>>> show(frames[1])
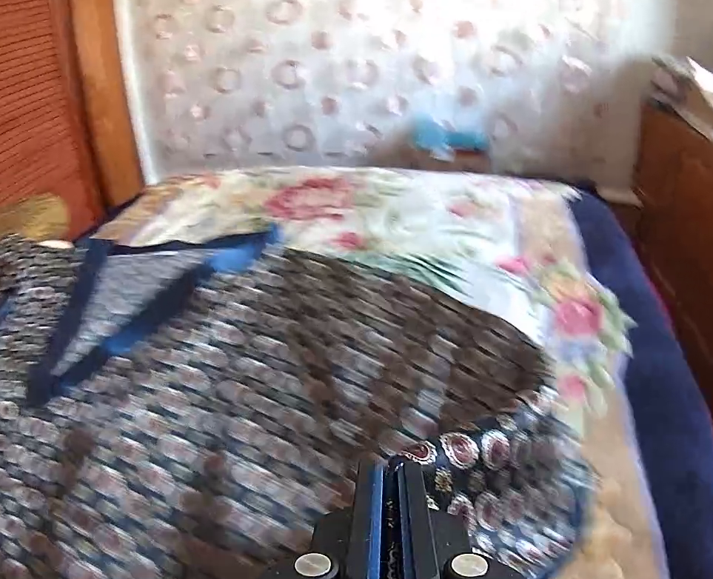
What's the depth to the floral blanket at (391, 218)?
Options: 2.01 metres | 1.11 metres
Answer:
1.11 metres
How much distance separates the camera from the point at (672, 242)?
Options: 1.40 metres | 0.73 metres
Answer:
1.40 metres
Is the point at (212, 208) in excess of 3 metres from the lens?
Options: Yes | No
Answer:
No
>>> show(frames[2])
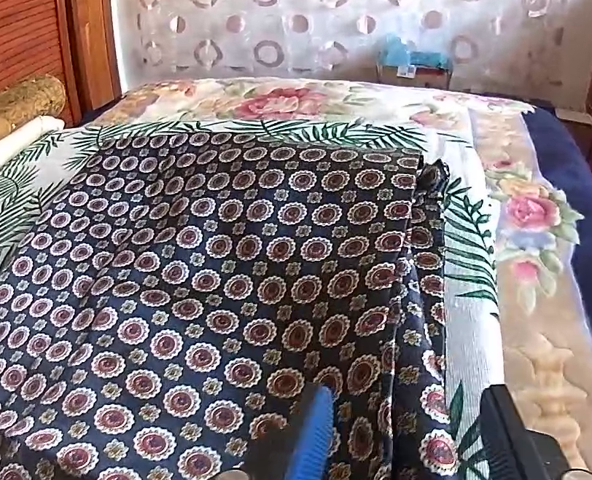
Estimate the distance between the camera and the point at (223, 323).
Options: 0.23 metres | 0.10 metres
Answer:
0.23 metres
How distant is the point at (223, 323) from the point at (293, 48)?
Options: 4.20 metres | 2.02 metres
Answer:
2.02 metres
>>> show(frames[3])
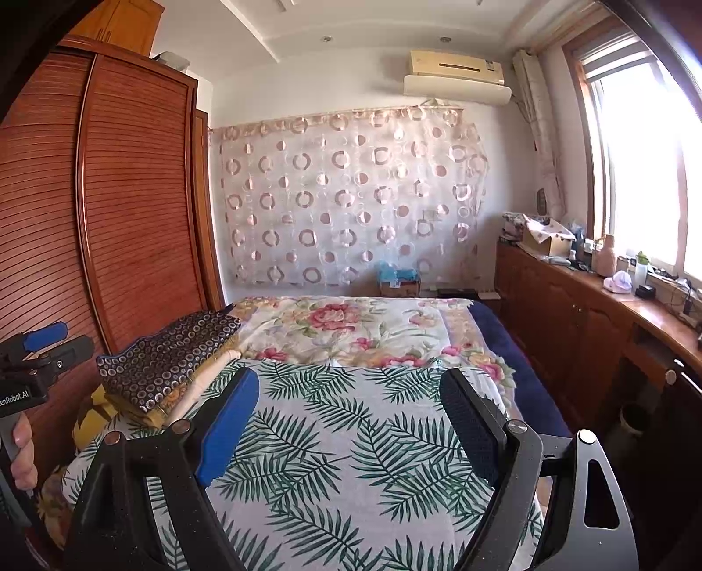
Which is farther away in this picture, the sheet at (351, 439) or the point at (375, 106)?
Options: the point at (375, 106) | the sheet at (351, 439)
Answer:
the point at (375, 106)
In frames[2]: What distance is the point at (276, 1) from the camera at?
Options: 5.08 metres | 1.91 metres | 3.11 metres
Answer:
1.91 metres
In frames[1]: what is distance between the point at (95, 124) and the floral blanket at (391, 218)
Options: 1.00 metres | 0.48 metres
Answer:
1.00 metres
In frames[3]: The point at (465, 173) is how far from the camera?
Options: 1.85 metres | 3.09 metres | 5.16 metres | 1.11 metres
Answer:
1.85 metres
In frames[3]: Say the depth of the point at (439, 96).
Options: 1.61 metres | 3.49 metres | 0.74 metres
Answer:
1.61 metres
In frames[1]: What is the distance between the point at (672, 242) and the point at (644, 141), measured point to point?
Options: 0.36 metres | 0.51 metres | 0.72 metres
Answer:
0.51 metres
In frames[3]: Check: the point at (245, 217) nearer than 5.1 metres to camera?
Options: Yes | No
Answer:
Yes
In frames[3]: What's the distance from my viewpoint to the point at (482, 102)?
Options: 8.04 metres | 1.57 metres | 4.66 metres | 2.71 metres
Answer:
1.57 metres
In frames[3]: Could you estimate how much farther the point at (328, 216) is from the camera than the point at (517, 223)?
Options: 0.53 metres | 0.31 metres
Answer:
0.53 metres
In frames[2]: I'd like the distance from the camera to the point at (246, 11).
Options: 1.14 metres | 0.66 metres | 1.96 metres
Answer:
1.96 metres
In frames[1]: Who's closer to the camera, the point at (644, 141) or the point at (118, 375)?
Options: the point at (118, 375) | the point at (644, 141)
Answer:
the point at (118, 375)
